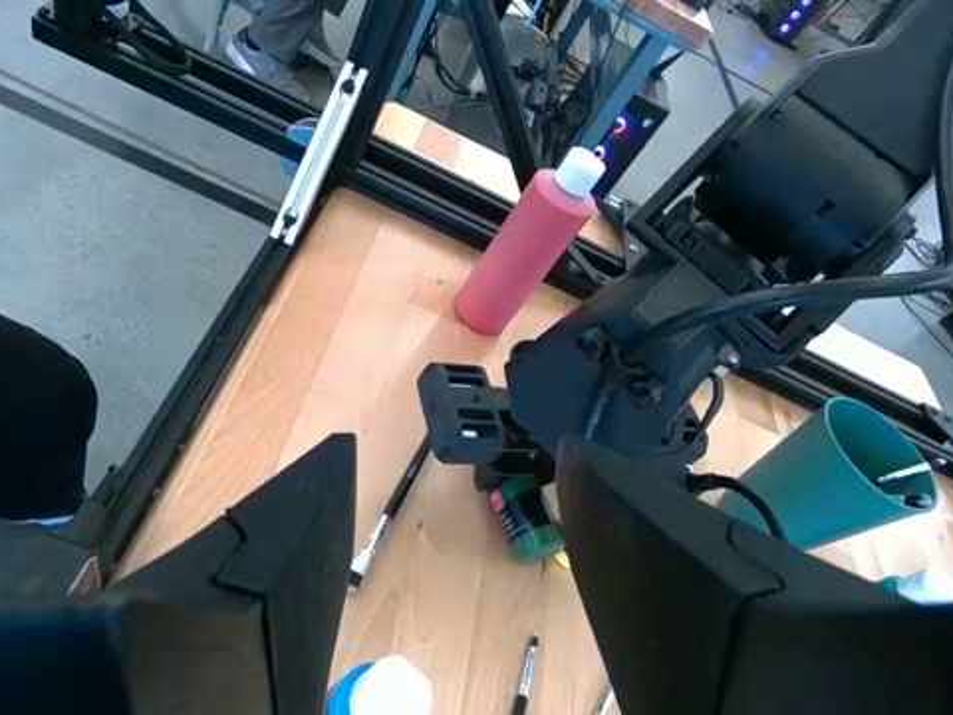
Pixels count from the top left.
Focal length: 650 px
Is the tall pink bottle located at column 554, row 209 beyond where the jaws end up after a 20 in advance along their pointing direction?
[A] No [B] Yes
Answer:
[A]
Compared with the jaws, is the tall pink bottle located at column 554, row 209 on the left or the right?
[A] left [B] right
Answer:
[B]
